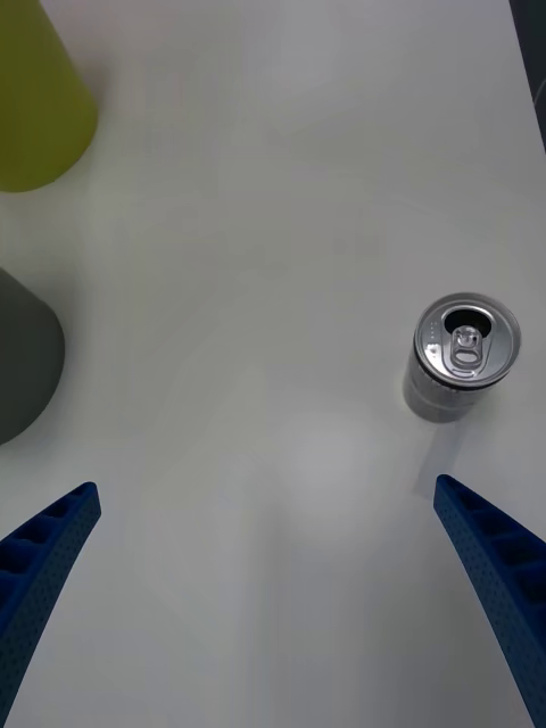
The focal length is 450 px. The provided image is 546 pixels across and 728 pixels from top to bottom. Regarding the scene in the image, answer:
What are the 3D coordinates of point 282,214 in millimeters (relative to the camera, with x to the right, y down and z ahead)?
(10, -138, 404)

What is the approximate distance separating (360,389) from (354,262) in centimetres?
11.0

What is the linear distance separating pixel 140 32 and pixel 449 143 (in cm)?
39.3

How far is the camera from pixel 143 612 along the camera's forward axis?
12.97 inches

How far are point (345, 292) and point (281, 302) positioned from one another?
0.05m

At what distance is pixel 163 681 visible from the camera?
0.31 meters

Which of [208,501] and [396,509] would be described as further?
[208,501]

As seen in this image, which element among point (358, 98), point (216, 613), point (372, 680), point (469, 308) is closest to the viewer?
point (469, 308)

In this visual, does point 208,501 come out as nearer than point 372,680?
No

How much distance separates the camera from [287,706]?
29.1cm

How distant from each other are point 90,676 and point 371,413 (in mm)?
283

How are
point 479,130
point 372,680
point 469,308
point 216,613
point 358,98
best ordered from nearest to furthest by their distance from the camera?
1. point 469,308
2. point 372,680
3. point 216,613
4. point 479,130
5. point 358,98

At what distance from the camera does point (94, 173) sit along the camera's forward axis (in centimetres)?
47.4

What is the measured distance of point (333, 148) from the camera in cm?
41.3

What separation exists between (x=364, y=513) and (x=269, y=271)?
21.3cm

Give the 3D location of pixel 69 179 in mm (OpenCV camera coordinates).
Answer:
(-218, -203, 480)

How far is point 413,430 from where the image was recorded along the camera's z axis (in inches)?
12.74

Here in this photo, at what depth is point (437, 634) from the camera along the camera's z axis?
283 millimetres

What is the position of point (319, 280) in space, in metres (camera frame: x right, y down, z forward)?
(0.040, -0.072, 0.377)

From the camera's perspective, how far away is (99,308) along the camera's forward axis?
0.42m

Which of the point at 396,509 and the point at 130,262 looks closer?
the point at 396,509

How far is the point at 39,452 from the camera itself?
391 millimetres

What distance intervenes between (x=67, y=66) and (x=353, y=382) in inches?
16.54
